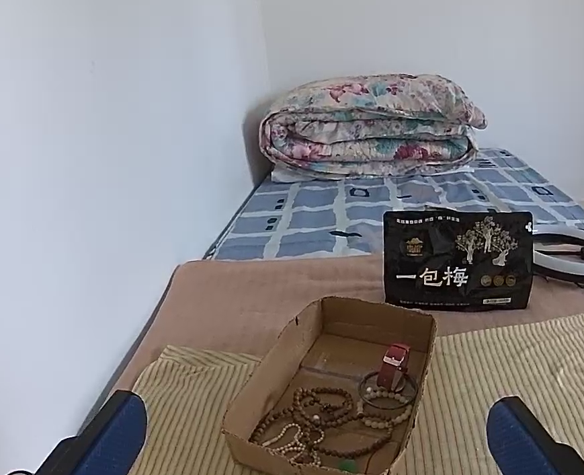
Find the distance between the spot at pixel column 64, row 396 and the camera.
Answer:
442 mm from the camera.
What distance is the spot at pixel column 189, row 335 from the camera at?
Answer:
Roughly 616 mm.
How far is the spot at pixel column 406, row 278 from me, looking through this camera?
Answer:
Maybe 611 mm.
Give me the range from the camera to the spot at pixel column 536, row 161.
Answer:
The spot at pixel column 536, row 161 sits about 1696 mm away.
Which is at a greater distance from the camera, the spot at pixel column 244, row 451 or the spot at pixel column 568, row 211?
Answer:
It would be the spot at pixel column 568, row 211.
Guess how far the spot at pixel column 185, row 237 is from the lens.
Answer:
Maybe 862 mm.
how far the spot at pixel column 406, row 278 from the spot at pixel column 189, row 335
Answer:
Best guess: 345 mm.
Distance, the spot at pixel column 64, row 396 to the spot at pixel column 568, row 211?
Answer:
Roughly 1209 mm in a straight line.
